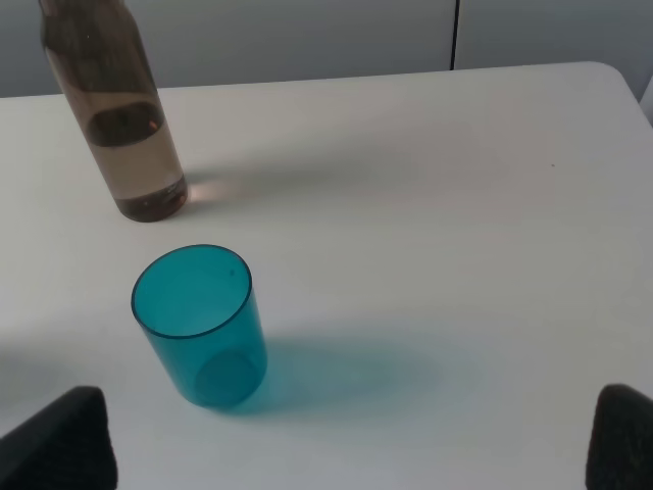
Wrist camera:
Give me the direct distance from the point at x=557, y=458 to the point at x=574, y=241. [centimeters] 18.2cm
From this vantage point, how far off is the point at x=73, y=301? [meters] 0.464m
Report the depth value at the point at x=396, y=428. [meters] 0.381m
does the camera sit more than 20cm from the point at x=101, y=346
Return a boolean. true
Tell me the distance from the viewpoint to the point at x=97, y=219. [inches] 20.6in
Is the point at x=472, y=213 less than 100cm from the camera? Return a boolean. true
